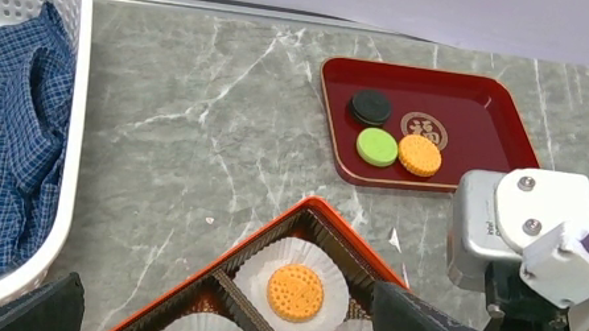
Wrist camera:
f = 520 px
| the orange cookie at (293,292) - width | 1.8 in. |
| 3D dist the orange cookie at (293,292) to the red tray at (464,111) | 13.2 in. |
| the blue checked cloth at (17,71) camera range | 16.2 in. |
